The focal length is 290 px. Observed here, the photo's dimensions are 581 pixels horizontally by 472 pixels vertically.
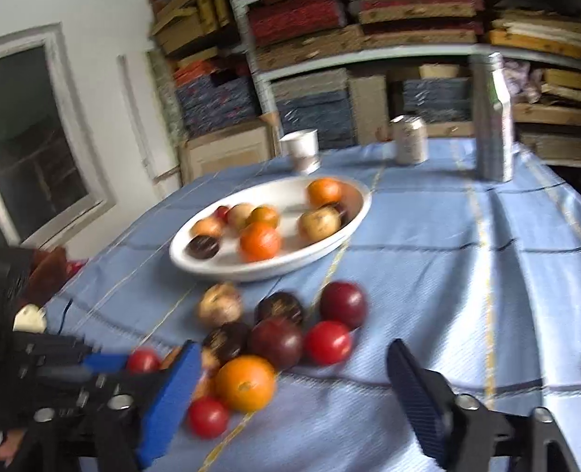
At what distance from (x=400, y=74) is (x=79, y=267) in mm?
1564

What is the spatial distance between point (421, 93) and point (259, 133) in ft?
2.71

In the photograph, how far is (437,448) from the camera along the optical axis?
0.184 feet

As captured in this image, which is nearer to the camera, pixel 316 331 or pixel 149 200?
pixel 316 331

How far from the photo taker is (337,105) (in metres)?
1.33

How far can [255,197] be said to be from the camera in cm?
46.9

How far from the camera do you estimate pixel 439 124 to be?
1.16m

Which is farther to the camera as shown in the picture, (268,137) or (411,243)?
(268,137)

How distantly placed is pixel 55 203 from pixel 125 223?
42.6 centimetres

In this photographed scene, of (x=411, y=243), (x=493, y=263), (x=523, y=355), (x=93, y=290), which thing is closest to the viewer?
(x=523, y=355)

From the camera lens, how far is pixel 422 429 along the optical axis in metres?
0.07

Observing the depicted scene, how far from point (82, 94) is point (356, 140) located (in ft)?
4.79

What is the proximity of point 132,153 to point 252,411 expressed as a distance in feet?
5.37

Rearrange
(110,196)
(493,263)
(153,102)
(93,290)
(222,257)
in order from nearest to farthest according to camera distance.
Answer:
(493,263) → (222,257) → (93,290) → (110,196) → (153,102)

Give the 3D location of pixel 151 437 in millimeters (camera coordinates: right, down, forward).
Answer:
(-38, 53, 58)

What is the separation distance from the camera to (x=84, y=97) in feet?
3.64

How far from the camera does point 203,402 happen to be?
0.504ft

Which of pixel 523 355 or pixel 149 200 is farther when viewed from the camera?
pixel 149 200

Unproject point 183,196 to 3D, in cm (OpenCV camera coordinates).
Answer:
(-27.3, -10.4, 70.5)

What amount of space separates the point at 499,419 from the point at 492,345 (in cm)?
13.0

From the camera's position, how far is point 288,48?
1214mm

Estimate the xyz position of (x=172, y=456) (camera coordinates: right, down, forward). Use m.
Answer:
(-0.078, 0.139, 0.136)

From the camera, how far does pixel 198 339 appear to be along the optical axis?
0.796 ft
